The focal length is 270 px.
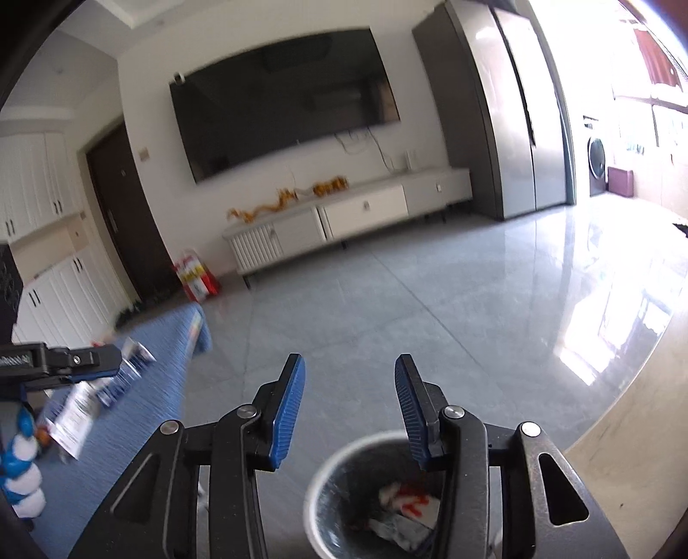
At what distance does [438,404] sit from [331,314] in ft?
3.70

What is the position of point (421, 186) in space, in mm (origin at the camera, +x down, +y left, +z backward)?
(-752, -504, -1717)

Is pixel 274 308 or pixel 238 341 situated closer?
pixel 238 341

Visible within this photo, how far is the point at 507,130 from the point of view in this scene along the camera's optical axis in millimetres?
1314

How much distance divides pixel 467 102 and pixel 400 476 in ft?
6.81

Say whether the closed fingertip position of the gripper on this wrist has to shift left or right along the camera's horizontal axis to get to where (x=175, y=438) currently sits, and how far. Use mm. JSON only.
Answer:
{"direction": "left", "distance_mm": 51}

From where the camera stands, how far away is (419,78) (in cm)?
157.7

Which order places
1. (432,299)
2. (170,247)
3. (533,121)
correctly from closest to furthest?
(432,299) < (533,121) < (170,247)

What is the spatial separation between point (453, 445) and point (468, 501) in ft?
0.07

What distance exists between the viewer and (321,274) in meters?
1.63

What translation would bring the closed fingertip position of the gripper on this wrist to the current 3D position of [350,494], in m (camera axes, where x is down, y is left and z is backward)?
(0.317, -0.001, -0.240)

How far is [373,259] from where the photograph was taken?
1602mm

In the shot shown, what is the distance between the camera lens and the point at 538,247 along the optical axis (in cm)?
121.7

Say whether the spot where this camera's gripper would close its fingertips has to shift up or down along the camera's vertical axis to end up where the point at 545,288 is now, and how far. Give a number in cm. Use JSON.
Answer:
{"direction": "up", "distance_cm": 5.9}

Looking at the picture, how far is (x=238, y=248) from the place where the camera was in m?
1.62

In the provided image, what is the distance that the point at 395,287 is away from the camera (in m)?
1.26

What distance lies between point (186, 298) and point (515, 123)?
293.2cm

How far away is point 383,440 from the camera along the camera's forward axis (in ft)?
1.19

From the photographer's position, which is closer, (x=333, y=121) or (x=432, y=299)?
(x=432, y=299)

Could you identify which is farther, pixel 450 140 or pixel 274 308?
pixel 450 140

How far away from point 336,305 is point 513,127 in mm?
1701

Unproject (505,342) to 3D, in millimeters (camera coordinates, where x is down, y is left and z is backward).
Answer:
(166, -522, -772)

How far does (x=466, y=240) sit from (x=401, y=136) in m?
0.98

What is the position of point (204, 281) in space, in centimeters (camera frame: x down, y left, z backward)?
(-8.4, 105.3, -173.6)

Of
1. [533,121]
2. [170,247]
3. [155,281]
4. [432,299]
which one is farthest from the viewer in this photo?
[155,281]

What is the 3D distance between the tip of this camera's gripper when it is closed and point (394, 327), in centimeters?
90.5

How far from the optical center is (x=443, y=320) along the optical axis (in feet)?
3.15
